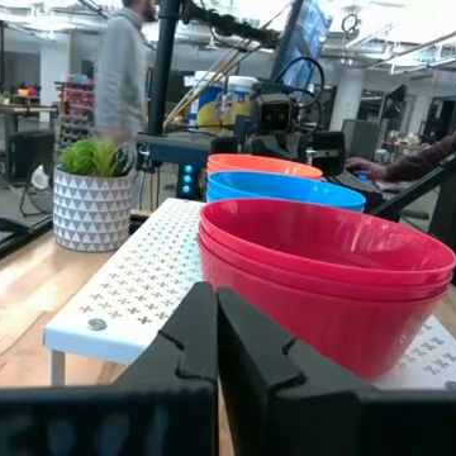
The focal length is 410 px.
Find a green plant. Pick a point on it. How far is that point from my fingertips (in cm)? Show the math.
Where the fingertips would meet: pixel (220, 303), depth ≈ 11.0 cm
Green plant: pixel (95, 158), depth ≈ 68.3 cm
Ahead = object depth − fingertip depth = 68.3 − 11.0 = 57.3 cm
Right of the fingertips ≈ -15.4 cm
Down from the fingertips ≈ -14.1 cm
Distance = √(ahead² + right² + down²) = √(57.3² + (-15.4)² + (-14.1)²) = 61.0 cm
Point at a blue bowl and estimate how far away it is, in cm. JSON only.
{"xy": [293, 190], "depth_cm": 36.4}
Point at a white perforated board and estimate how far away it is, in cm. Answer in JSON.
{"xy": [107, 323], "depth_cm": 20.8}
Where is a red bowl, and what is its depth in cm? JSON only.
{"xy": [335, 245], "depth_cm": 24.2}
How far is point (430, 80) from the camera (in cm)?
457.9
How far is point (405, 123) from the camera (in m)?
4.726
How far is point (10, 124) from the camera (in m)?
4.010
